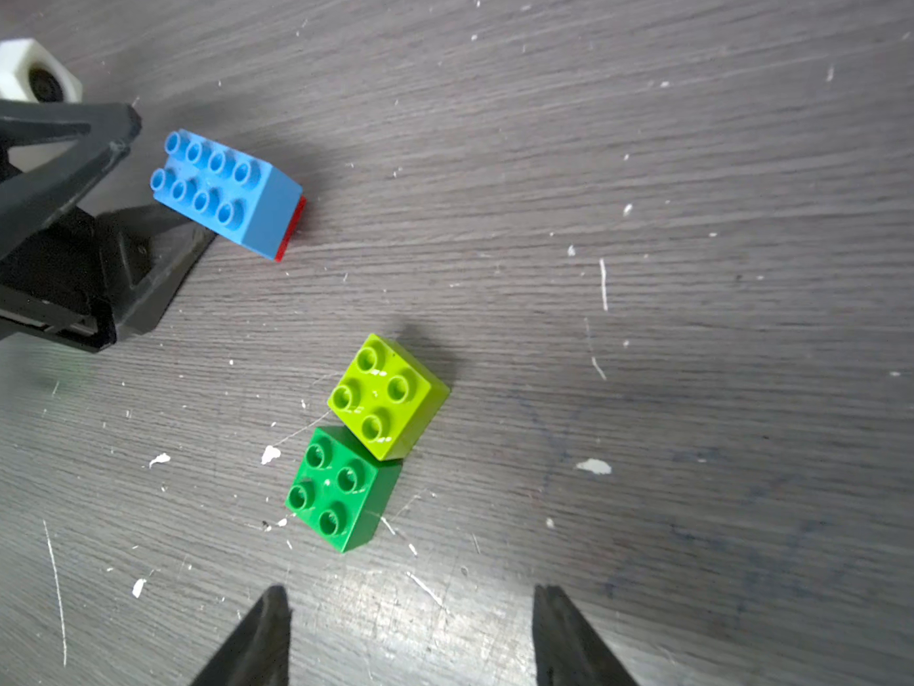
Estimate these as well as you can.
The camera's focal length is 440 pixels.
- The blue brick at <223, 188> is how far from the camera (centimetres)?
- The blue brick at <223, 188> sits about 18.1 cm away.
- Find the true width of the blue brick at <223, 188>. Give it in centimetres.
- Approximately 3.3 cm.
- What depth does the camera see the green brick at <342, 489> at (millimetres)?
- The green brick at <342, 489> sits about 155 mm away.
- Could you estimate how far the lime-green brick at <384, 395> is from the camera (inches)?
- The depth is 6.1 in.
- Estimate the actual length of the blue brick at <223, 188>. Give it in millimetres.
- 62 mm or so.
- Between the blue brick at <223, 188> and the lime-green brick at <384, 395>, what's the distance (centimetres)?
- Around 10.6 cm, point to point.
